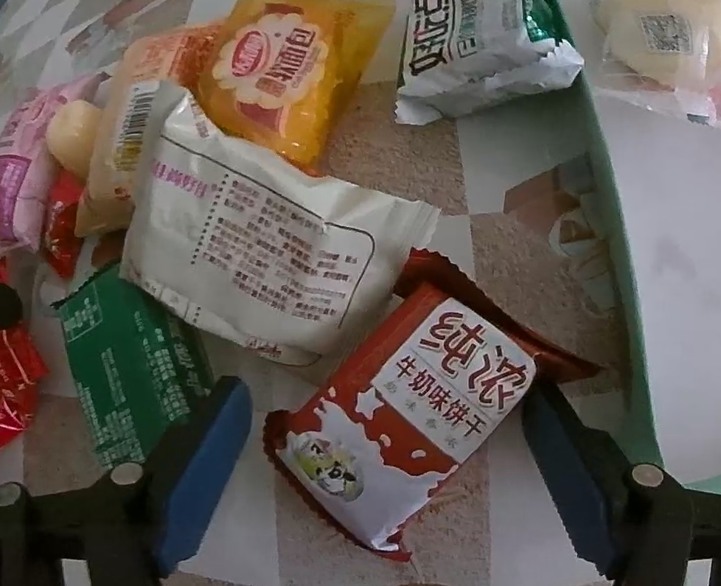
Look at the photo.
[INFO] the green packet @ 132,376 distance to camera: 0.13 metres
[INFO] the point at 714,301 depth estimate: 0.12 metres
[INFO] the green-and-white cracker packet @ 486,29 z-depth: 0.12 metres
[INFO] closer to camera (the red-and-white milk biscuit packet @ 412,420 vs the orange packet @ 287,66): The red-and-white milk biscuit packet
[INFO] proximity winner the point at 394,443 vs the point at 116,360: The point at 394,443
[INFO] the white packet @ 265,243 z distance from camera: 0.11 metres
